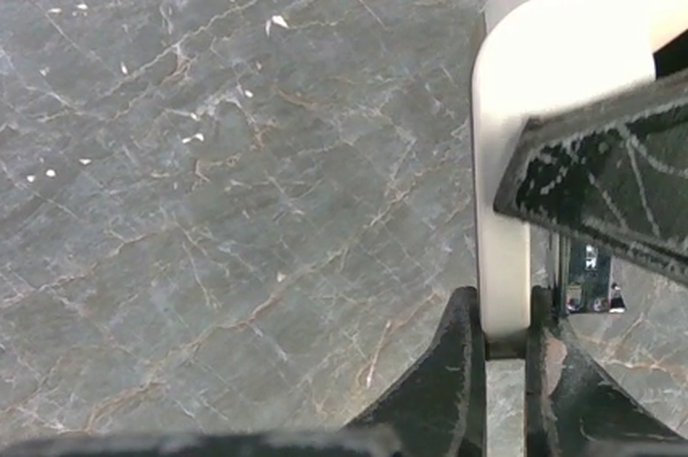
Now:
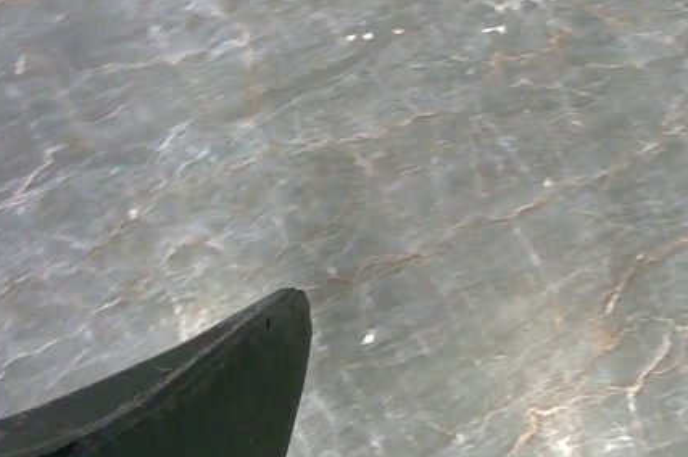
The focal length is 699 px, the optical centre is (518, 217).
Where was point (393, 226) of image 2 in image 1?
[122, 361]
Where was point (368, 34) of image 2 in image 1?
[50, 171]
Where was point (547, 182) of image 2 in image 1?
[279, 277]
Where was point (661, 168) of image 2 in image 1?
[392, 236]
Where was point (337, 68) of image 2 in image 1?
[20, 213]
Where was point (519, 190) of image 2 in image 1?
[252, 292]
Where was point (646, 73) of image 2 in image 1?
[359, 148]
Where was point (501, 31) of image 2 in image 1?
[201, 138]
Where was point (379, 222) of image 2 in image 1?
[104, 362]
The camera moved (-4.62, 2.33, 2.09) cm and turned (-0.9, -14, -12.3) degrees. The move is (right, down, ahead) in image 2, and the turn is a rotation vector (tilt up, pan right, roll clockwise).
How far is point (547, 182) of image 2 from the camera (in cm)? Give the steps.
Match in image 1: (279, 277)
Lens distortion: small
Without the rotation = (279, 277) rotated by (0.9, 14, 12.3) degrees = (452, 231)
Parallax in x = 452 − 547 = -95 px
Pixels from centre = 452 − 518 = -66 px
Depth = (focal length × move right − pixels from centre × move ahead) ÷ parallax = (699 × (-4.62) − (-66) × 2.09) ÷ (-95) = (-3229.38 − (-137.94)) ÷ (-95) = -3091.44 ÷ (-95) = 32.5 cm
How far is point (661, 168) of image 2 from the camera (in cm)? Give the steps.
Match in image 1: (392, 236)
Lens distortion: small
Without the rotation = (392, 236) rotated by (0.9, 14, 12.3) degrees = (563, 216)
Parallax in x = 563 − 661 = -98 px
Pixels from centre = 563 − 518 = 45 px
Depth = (focal length × move right − pixels from centre × move ahead) ÷ parallax = (699 × (-4.62) − 45 × 2.09) ÷ (-98) = (-3229.38 − 94.05) ÷ (-98) = -3323.43 ÷ (-98) = 33.9 cm
